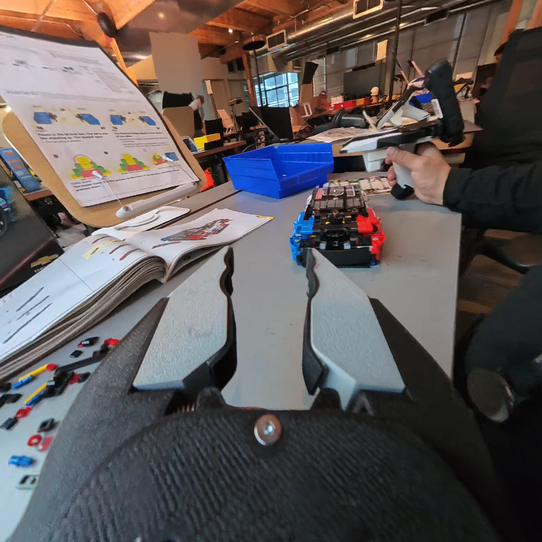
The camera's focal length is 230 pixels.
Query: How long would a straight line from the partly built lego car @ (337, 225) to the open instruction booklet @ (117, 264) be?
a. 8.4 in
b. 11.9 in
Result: b
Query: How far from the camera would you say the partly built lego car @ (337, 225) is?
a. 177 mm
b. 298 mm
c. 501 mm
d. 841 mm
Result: b
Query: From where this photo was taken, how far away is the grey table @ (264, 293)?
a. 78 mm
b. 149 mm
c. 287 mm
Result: c
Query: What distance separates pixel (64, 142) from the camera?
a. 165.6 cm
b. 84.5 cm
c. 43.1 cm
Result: c
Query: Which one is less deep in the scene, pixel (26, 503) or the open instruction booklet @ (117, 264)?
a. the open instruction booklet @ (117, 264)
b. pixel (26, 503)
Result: b
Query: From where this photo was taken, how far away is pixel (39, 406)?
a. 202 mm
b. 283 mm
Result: a
